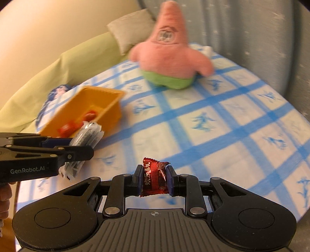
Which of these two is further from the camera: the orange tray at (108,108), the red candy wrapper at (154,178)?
the orange tray
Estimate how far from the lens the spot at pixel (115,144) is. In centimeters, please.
32.1 cm
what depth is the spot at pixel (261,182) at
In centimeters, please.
18.1 cm
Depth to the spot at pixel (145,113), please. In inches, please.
14.0 in
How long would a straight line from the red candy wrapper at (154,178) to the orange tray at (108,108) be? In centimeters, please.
22.5 cm
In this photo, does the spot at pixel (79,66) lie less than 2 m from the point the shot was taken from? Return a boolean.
true
